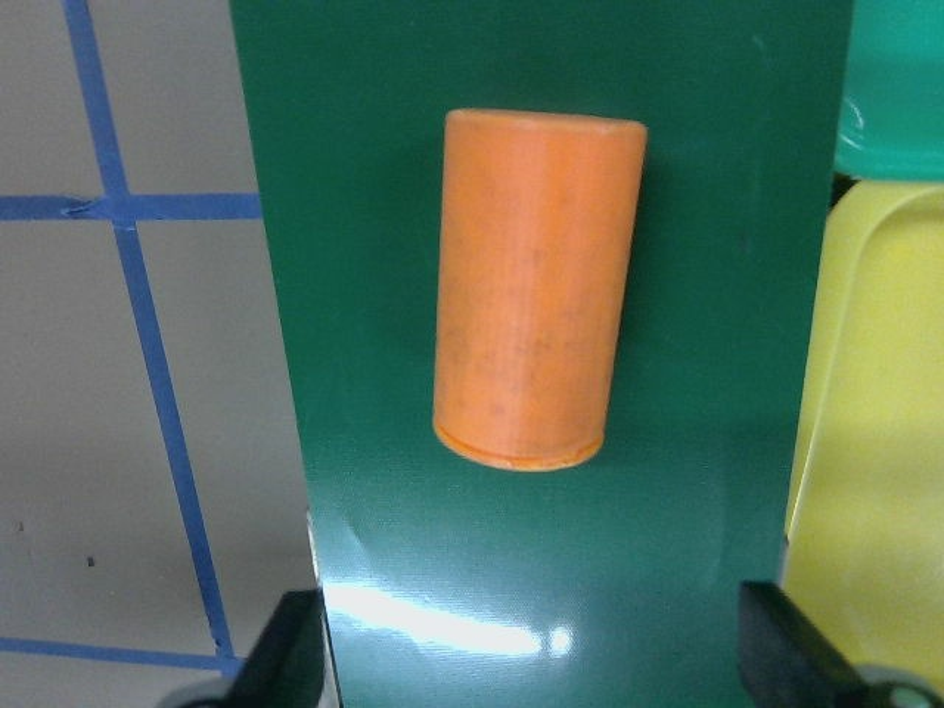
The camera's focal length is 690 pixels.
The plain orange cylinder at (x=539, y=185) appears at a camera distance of 145 millimeters.
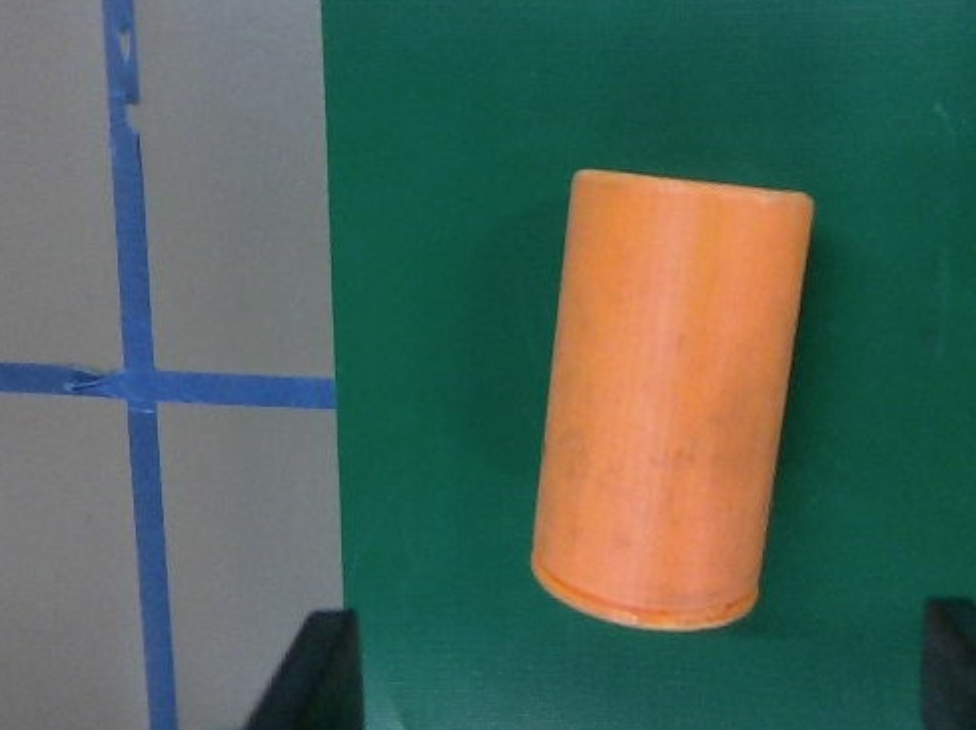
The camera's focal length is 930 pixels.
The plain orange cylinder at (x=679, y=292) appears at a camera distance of 164 millimeters.
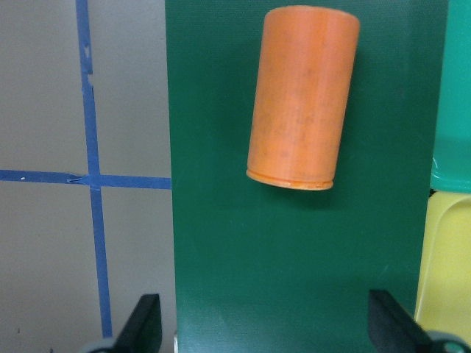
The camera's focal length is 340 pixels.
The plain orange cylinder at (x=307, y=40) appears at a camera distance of 152 millimeters.
